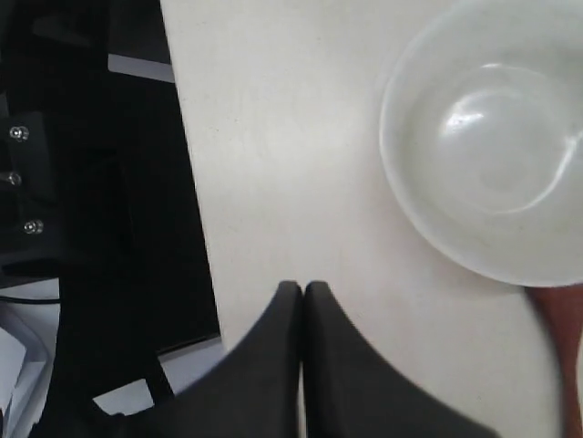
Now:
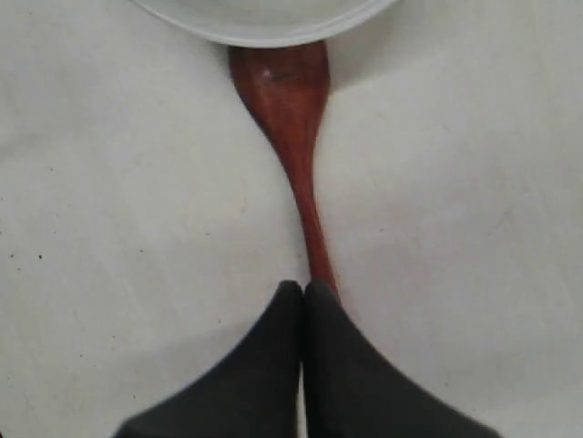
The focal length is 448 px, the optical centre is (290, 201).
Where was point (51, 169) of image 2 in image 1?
[360, 319]
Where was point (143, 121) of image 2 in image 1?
[441, 297]
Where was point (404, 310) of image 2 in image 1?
out of view
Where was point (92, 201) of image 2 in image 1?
[387, 350]
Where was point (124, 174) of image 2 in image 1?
[417, 335]
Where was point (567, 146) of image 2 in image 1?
out of view
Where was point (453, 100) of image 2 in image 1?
out of view
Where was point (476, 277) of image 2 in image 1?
out of view
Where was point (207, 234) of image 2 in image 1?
[476, 397]
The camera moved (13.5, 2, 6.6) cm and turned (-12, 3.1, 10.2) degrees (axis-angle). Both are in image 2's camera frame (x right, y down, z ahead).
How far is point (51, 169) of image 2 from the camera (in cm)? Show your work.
In image 1: (360, 319)
Lens distortion: small
With the camera's turn undone = (360, 319) rotated by (12, -3.1, -10.2) degrees = (345, 211)
Shift in x = 345 - 51 = 294 px
Pixels from centre = 345 - 290 = 55 px
Depth = (focal length * move right - pixels from centre * move ahead) / shift = (448 * 13.5 - 55 * 6.6) / 294 = (6048 - 363) / 294 = 5685 / 294 = 19.3 cm
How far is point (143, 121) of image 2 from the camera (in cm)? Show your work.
In image 1: (441, 297)
Lens distortion: small
With the camera's turn undone = (441, 297) rotated by (12, -3.1, -10.2) degrees = (418, 176)
Shift in x = 418 - 143 = 275 px
Pixels from centre = 418 - 290 = 128 px
Depth = (focal length * move right - pixels from centre * move ahead) / shift = (448 * 13.5 - 128 * 6.6) / 275 = (6048 - 844.8) / 275 = 5203.2 / 275 = 18.9 cm
